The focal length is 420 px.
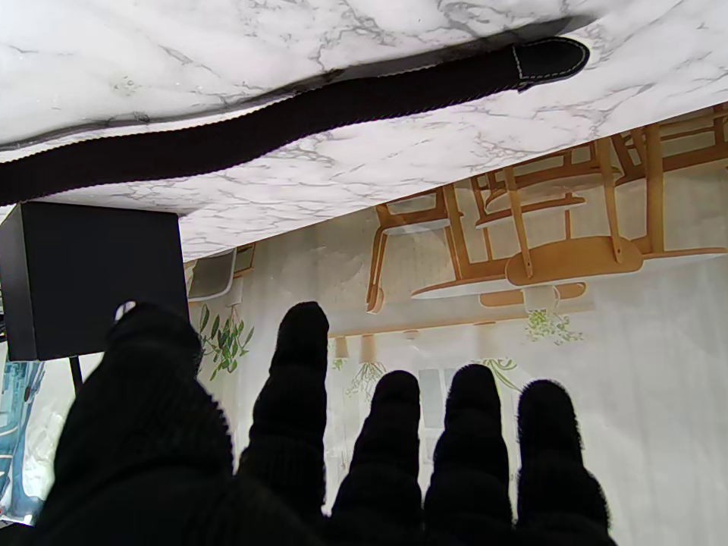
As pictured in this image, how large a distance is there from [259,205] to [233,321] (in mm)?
500

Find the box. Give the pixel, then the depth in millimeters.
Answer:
[90,276], 409 millimeters

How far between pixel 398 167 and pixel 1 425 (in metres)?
2.98

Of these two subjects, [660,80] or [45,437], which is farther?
[45,437]

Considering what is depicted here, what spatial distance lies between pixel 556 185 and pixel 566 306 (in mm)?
180

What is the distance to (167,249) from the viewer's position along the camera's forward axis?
471 millimetres

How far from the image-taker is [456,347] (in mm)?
656

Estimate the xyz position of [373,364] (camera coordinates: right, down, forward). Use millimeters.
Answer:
(17, 160, 719)

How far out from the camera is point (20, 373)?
7.351ft

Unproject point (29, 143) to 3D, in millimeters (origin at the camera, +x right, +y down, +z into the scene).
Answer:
(-219, -85, 275)

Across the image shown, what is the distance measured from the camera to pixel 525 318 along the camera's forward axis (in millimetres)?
615

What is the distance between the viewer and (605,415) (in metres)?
0.55

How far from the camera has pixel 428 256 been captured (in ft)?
2.30

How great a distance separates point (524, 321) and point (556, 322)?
4.5 cm

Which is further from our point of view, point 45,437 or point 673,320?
point 45,437

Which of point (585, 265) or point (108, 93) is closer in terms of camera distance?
point (108, 93)

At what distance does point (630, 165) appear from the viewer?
22.94 inches

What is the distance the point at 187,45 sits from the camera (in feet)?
0.66
